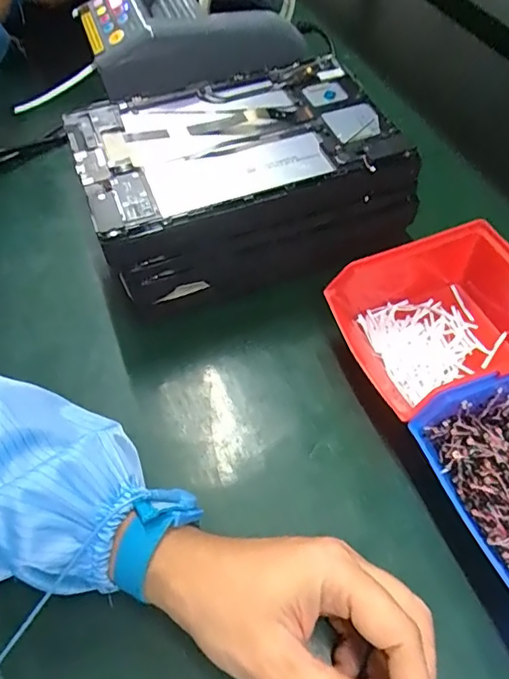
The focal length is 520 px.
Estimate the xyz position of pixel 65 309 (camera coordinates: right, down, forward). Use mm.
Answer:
(-165, -26, 457)

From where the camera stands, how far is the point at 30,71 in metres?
0.618

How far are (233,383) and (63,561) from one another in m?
0.168

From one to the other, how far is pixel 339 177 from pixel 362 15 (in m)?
1.269

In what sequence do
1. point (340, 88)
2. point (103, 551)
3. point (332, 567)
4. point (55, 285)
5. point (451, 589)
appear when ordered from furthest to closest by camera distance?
point (55, 285) → point (340, 88) → point (451, 589) → point (103, 551) → point (332, 567)

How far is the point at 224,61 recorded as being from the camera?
18.86 inches

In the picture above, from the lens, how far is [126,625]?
0.295 meters

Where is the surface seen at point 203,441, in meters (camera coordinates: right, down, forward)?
(-0.036, 0.072, 0.367)

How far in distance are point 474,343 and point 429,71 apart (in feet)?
4.609

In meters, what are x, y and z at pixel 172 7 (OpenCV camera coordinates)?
(-0.073, -0.298, 0.468)

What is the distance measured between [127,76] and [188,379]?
269 mm

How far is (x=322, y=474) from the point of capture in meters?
0.350

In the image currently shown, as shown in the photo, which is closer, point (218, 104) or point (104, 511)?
point (104, 511)

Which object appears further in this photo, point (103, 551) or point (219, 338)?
point (219, 338)

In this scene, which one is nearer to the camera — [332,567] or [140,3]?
[332,567]

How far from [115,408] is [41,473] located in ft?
0.381

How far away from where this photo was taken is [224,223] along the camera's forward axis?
0.368 m

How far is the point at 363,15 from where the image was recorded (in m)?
1.378

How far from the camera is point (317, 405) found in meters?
0.378

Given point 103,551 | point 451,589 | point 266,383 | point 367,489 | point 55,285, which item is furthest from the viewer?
point 55,285

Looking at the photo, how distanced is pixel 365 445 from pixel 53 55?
55.9cm

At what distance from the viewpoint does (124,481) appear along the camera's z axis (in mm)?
293

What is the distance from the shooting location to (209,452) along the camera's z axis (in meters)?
0.362
